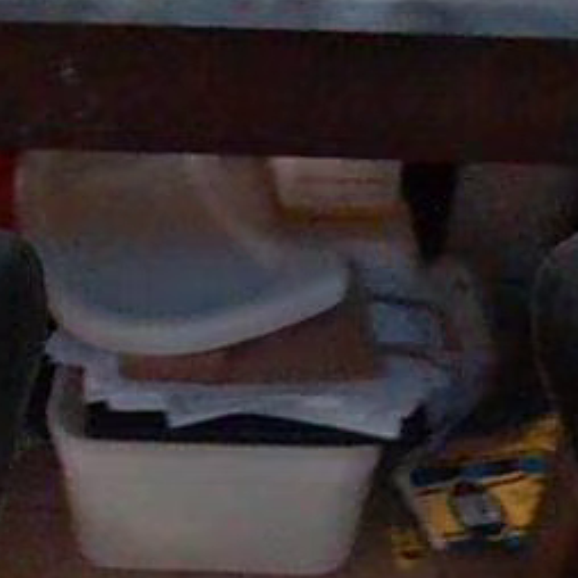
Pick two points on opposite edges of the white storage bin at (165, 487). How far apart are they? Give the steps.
Physical span ~ 30.1 cm
Opposite edges: (60, 461), (354, 535)
Span in pixels = sqrt((354 - 60)**2 + (535 - 461)**2) = 303 px
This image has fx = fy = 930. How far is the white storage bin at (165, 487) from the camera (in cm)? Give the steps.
Depth = focal length * physical span / span in pixels = 930 * 30.1 / 303 = 92.4 cm
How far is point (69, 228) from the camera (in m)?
0.925
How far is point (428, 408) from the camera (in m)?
0.877
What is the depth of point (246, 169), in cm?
104.4
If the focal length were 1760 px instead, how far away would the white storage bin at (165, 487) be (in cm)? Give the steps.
Depth = focal length * physical span / span in pixels = 1760 * 30.1 / 303 = 174.8 cm
